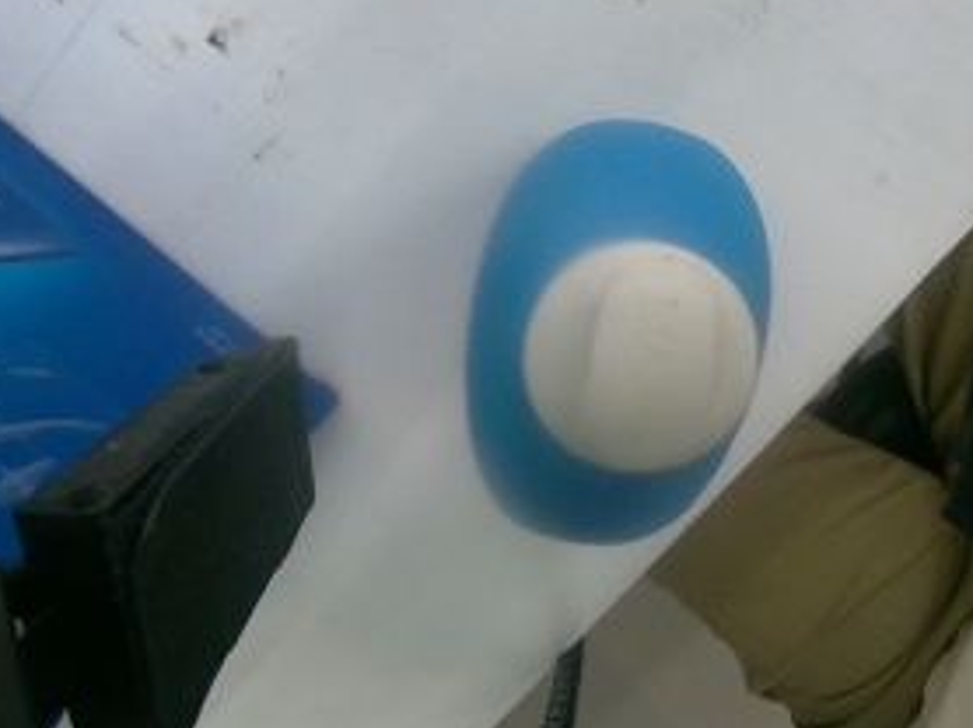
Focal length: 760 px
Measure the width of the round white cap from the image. 32 mm
